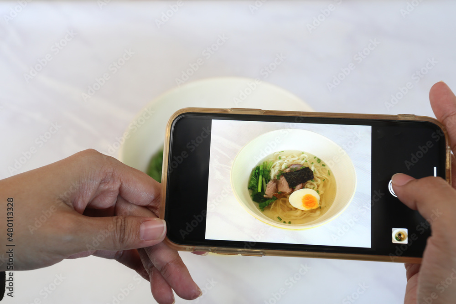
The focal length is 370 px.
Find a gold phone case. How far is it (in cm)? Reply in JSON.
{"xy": [292, 114], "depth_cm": 19.7}
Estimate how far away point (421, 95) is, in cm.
29.2
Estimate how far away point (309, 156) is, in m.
0.21
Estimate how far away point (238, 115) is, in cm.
20.2
